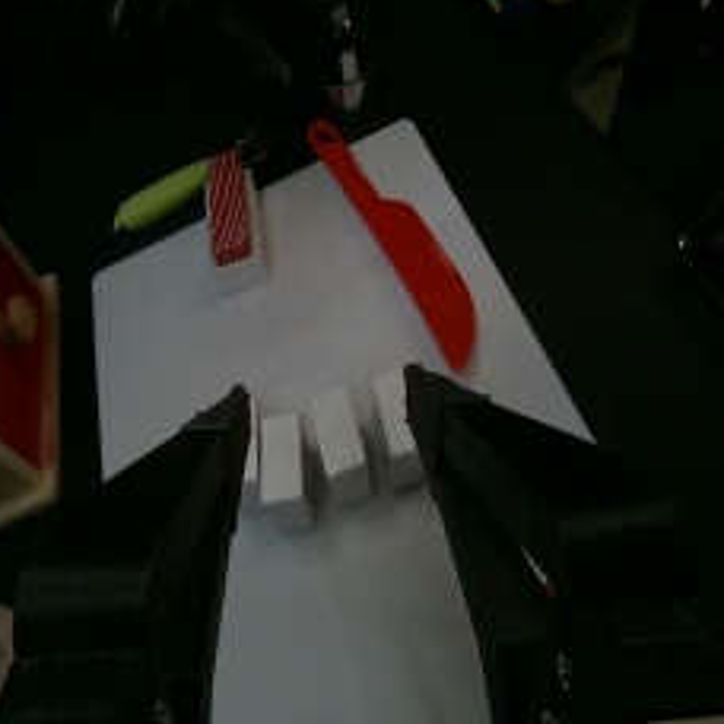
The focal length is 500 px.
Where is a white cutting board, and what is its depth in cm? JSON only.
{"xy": [214, 341], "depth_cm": 34.2}
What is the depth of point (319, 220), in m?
0.374
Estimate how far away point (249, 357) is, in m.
0.332
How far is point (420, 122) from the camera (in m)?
0.402
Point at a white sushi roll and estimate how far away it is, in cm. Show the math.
Position in the image: (335, 462)
Opposite edges: (321, 454), (361, 443)
Span in the image = sqrt((361 - 321)**2 + (454 - 443)**2) = 41 px
Physical span ~ 2.0 cm
Depth = focal length * physical span / span in the image = 500 * 2.0 / 41 = 24.4 cm
